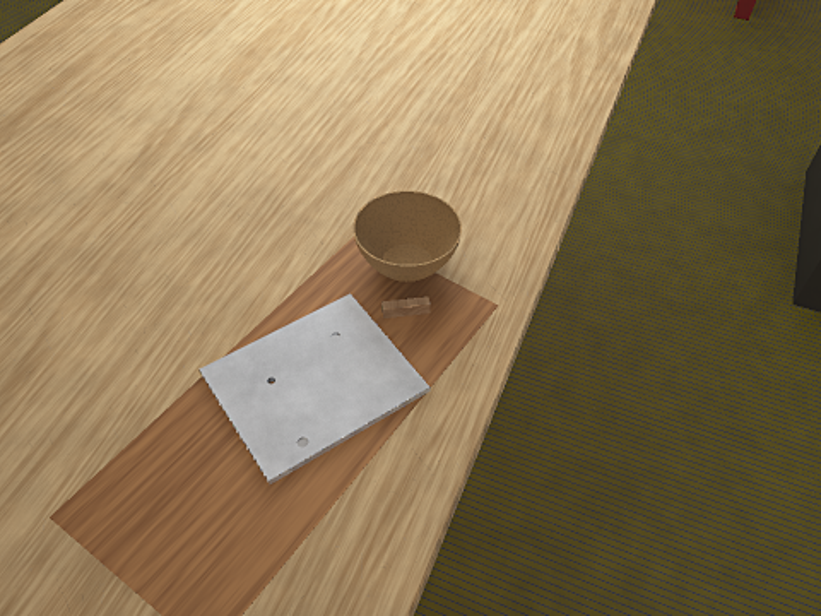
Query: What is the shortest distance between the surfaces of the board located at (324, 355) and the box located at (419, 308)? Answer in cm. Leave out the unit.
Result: 1.4
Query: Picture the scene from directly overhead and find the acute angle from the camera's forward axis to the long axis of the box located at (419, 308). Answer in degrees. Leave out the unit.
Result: 81
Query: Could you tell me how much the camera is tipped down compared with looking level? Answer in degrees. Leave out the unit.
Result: 50
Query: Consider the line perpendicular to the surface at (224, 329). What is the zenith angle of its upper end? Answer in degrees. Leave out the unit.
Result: 0
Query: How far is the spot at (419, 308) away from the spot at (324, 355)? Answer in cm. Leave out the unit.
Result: 12.3
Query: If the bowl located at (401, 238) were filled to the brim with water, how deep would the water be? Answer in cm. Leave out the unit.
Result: 5.9
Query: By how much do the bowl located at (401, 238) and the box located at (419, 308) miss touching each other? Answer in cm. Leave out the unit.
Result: 2.1
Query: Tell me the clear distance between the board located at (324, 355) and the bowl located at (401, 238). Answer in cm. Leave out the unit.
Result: 4.1
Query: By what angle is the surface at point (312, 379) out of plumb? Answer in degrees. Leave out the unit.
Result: 90
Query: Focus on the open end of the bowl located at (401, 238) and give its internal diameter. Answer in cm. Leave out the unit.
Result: 12.2
